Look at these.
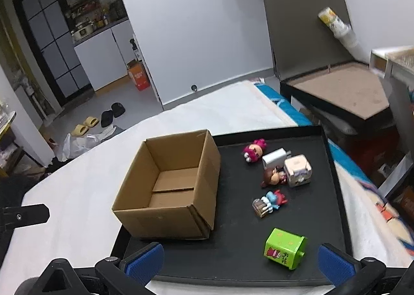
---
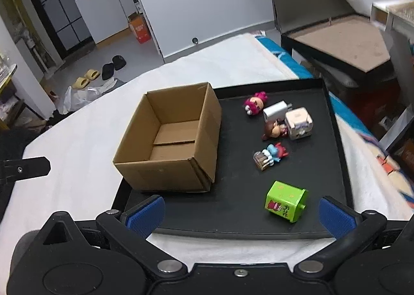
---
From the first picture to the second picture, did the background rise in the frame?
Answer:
Yes
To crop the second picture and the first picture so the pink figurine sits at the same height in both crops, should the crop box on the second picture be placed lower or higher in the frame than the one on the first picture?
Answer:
Higher
